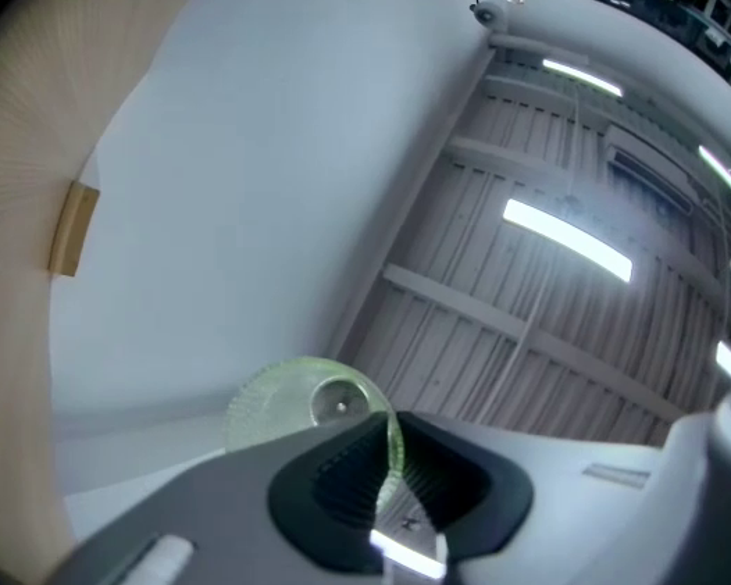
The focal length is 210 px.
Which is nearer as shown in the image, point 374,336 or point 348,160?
point 348,160

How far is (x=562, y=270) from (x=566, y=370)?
95.7cm

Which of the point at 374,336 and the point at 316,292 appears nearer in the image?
the point at 316,292

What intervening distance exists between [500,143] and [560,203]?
3.397 feet

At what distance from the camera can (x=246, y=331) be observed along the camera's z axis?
1.045 meters

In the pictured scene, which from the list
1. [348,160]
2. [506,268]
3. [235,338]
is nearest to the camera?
[235,338]

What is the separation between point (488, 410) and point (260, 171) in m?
2.367

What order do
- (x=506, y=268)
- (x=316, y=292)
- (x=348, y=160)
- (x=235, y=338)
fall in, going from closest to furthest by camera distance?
1. (x=235, y=338)
2. (x=348, y=160)
3. (x=316, y=292)
4. (x=506, y=268)

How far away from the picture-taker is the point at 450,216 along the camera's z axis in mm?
2059

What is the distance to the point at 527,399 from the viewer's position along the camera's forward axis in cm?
144.6

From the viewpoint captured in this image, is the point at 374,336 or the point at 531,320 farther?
the point at 374,336

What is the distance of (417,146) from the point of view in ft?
5.630

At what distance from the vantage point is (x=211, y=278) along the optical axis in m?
0.796

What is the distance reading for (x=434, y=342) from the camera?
1.878 meters

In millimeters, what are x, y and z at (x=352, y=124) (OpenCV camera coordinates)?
(-89, -986, 1059)

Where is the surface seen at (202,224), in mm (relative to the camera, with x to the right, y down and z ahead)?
(-625, -269, 685)

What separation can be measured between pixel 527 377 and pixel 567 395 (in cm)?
47.6

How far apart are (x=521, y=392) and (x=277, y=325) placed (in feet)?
6.875

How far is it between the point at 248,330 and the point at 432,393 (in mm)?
1656

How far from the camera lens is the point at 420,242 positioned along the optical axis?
2.127m

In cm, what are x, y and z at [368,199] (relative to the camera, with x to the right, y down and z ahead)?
(2.1, -69.3, 149.8)

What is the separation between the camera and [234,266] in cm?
86.9

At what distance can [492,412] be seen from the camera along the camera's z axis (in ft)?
5.049
